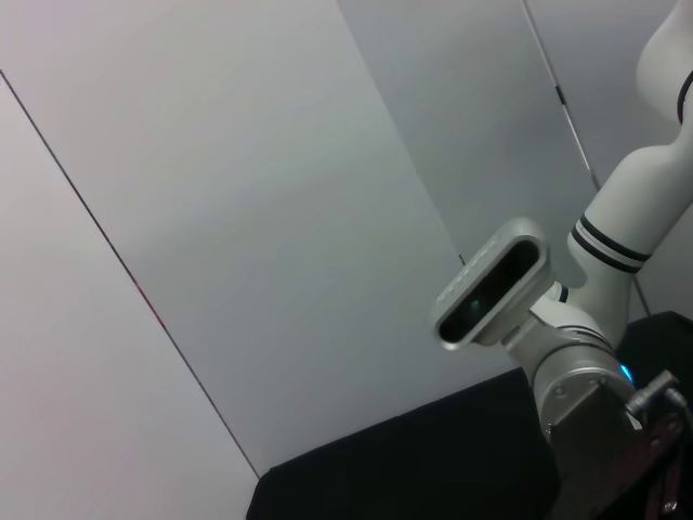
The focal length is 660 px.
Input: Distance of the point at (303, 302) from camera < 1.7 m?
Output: yep
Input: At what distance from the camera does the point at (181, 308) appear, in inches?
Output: 33.2 in
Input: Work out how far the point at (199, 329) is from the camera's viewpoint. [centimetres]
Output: 85.2 cm
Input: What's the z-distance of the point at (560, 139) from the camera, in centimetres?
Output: 78.9 cm
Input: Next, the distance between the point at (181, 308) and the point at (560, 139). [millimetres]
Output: 510 mm
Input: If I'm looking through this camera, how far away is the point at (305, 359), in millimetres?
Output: 868 mm
